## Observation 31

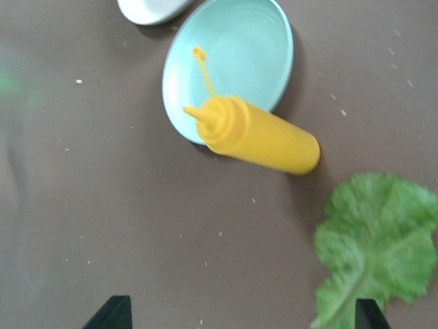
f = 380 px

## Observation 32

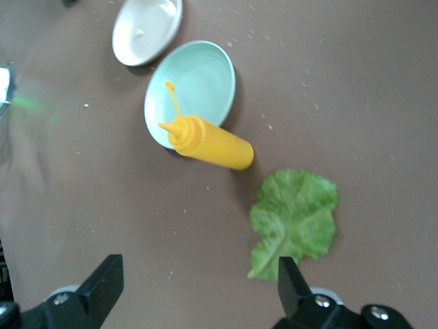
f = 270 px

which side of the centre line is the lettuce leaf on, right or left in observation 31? Right.
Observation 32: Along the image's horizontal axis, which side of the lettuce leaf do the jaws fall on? Left.
